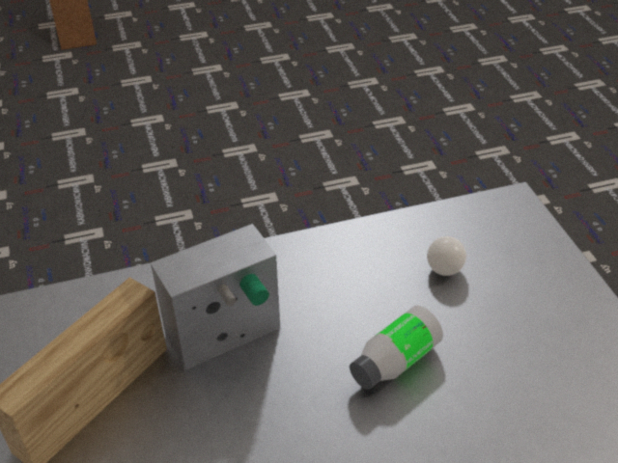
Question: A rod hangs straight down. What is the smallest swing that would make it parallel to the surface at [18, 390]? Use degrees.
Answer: 90 deg

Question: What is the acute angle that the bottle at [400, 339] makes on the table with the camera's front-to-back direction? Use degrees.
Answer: 49 deg

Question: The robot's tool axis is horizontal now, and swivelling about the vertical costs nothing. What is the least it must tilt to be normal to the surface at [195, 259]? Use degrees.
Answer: 90 deg

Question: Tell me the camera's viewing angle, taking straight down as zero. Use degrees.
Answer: 47 deg

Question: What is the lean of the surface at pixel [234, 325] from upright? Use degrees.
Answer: 0 deg

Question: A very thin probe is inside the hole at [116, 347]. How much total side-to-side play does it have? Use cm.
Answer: 3.1 cm

